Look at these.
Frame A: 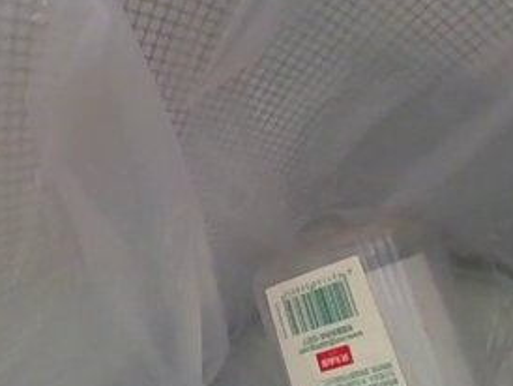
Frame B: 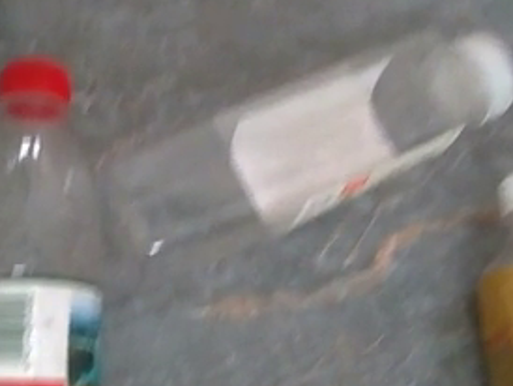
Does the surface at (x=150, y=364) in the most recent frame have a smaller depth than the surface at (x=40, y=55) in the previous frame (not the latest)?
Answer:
Nope
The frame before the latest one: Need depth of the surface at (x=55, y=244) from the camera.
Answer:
About 6.2in
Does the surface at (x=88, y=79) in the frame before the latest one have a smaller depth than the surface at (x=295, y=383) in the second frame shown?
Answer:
Yep
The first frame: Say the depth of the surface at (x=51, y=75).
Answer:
About 5.0in
